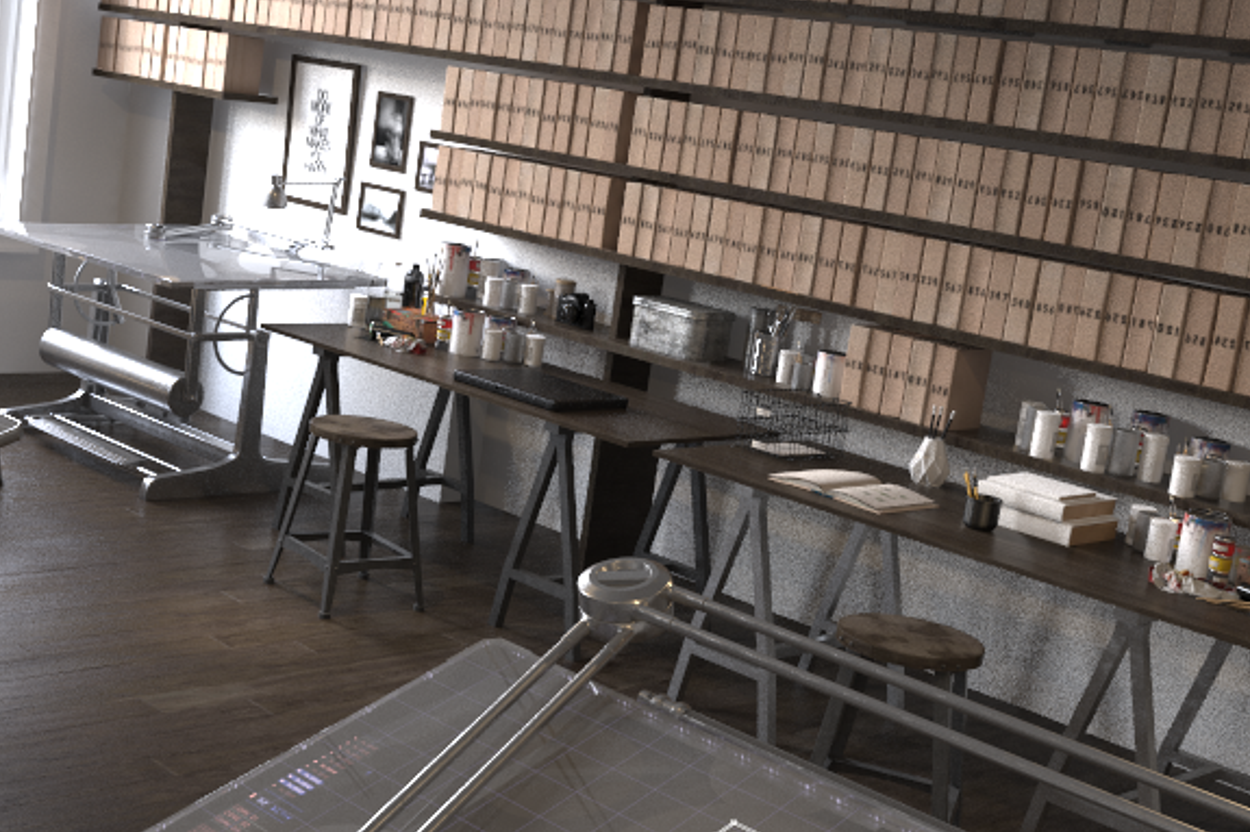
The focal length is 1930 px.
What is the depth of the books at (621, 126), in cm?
606.0
